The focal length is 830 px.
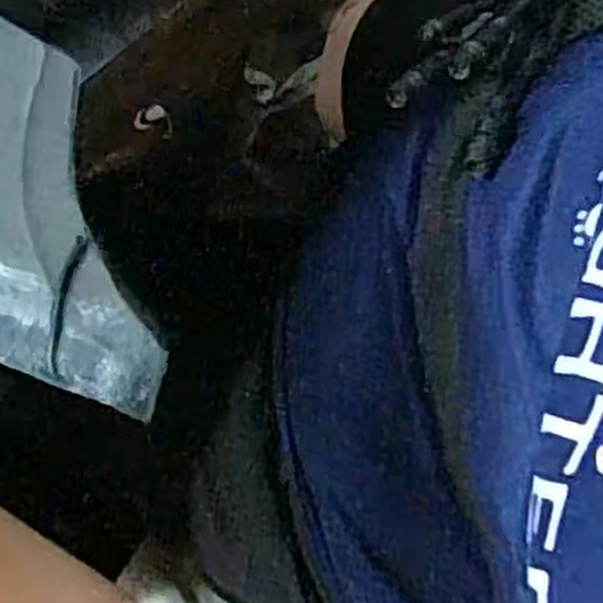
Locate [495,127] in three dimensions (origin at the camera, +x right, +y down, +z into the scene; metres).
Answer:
(0.068, -0.064, 0.310)

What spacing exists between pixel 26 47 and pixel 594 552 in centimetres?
18.5

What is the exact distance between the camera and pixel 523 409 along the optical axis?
266 millimetres

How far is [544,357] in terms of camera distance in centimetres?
26.6

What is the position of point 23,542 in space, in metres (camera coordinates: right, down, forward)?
(-0.074, 0.062, 0.228)

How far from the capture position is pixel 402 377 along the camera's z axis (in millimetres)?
361

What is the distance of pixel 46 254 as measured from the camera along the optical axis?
7.58 inches

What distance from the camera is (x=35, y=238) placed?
7.61 inches

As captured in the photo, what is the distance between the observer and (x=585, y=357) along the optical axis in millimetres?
252

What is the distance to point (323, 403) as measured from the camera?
0.395 metres

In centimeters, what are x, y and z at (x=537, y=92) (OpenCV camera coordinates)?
(8.8, -8.0, 32.7)

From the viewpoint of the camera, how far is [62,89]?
8.14 inches

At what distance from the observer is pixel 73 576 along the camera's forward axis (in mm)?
235
